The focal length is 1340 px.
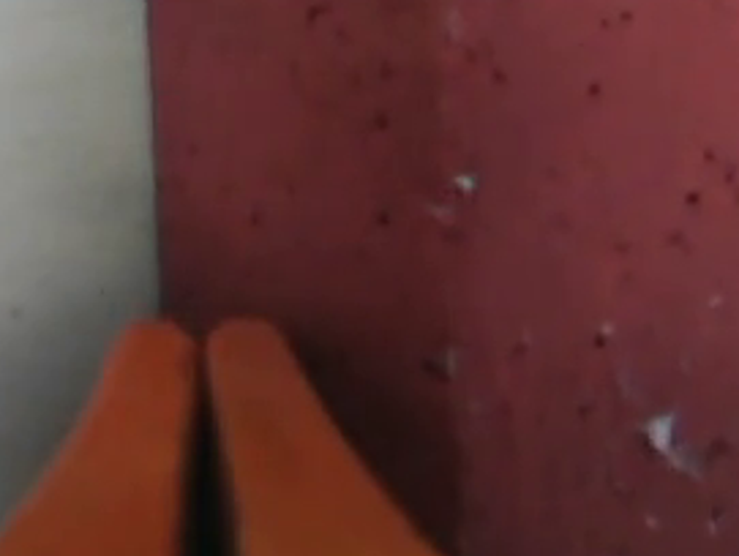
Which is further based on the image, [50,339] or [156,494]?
[50,339]

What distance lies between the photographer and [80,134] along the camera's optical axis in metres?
0.138

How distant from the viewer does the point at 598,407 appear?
110 millimetres

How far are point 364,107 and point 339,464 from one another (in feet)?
0.096

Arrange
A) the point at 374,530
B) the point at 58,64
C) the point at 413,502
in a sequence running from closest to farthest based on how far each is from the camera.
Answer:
1. the point at 374,530
2. the point at 413,502
3. the point at 58,64

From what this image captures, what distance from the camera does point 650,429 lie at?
0.371 ft

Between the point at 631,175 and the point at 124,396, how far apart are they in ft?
0.140

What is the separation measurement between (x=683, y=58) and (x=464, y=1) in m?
0.020

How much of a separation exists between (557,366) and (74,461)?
3.8 centimetres

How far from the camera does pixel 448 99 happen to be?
10.0cm

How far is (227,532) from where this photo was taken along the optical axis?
0.306 ft

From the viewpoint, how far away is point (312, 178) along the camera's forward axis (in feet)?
0.375

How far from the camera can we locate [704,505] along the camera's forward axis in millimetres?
117

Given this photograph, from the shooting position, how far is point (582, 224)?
0.107 m

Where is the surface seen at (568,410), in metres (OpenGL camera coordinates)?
(0.015, -0.010, -0.109)

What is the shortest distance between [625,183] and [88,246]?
59mm

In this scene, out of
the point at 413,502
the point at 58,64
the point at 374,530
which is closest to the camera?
the point at 374,530

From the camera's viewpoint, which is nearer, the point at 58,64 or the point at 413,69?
the point at 413,69

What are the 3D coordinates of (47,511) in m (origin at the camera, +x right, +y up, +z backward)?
(-0.020, -0.015, -0.086)

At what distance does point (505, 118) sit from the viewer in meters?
0.102

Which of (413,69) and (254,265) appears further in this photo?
(254,265)

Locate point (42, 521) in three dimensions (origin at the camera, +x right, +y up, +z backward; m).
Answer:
(-0.020, -0.015, -0.085)

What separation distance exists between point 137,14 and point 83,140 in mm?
15
